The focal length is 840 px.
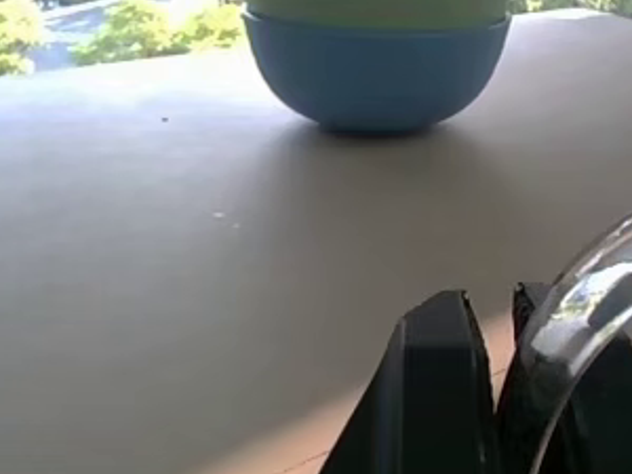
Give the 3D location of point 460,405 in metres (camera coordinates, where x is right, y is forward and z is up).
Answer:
(0.012, 0.067, -0.014)

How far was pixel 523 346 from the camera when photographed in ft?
0.248

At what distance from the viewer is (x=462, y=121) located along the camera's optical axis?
15.09 inches

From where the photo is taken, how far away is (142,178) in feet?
1.060

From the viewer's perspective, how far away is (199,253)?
0.858 ft

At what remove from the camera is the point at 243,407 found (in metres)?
0.187

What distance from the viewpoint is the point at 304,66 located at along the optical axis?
0.343m

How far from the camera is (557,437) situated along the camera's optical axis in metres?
0.068

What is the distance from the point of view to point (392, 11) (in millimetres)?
328

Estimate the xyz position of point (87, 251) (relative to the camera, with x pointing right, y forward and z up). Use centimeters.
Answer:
(-7.0, 26.5, -0.5)

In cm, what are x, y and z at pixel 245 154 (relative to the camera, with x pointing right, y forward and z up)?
(-2.8, 34.6, 3.4)

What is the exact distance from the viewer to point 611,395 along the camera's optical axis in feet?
0.227
